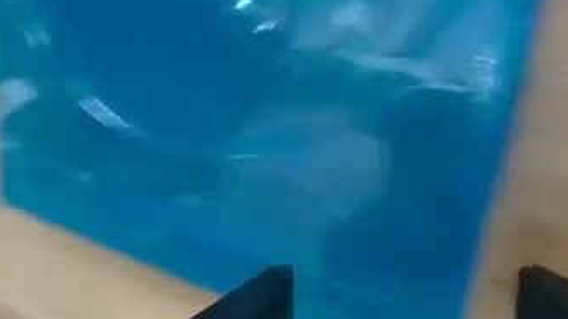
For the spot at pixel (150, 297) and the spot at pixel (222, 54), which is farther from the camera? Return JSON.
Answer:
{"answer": "spot at pixel (150, 297)"}
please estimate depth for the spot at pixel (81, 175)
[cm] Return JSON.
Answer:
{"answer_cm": 16.2}
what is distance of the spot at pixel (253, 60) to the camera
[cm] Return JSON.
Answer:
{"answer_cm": 12.7}
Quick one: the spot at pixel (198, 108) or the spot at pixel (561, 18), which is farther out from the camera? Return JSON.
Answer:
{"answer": "spot at pixel (198, 108)"}
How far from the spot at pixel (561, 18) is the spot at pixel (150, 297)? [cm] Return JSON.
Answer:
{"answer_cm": 13.3}
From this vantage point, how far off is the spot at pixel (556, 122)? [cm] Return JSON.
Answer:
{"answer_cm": 9.9}
